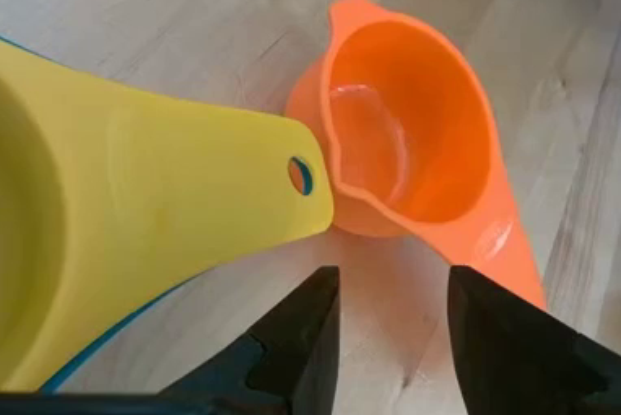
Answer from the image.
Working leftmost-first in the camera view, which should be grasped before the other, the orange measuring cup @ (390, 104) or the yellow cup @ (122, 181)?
the yellow cup
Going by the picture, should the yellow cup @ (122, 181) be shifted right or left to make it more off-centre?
left
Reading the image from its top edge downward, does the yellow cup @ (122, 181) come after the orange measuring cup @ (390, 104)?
yes
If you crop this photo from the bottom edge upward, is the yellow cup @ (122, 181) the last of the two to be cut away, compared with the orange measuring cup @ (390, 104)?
no
